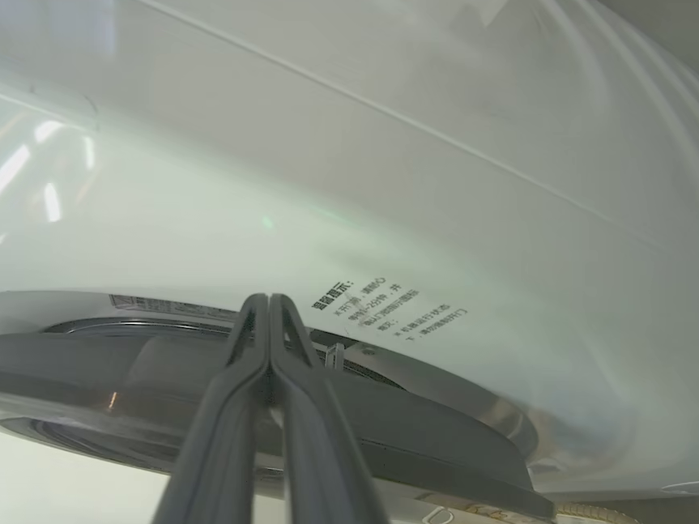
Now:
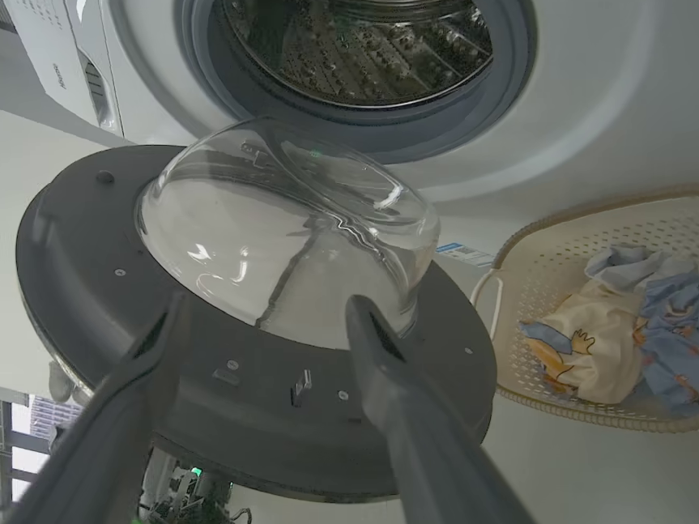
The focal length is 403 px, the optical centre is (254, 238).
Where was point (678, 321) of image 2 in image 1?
out of view
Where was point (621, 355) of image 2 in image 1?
out of view
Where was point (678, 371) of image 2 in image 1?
out of view
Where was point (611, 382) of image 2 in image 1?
out of view
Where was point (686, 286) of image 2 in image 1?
out of view
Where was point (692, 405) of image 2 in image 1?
out of view
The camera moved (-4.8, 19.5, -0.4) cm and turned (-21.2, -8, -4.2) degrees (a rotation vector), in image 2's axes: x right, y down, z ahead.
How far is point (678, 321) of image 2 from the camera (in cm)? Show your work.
In image 1: out of view, so can't triangulate
Depth by eye ~ 37.4 cm
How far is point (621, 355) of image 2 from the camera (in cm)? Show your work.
In image 1: out of view, so can't triangulate
Depth by eye ~ 42.1 cm
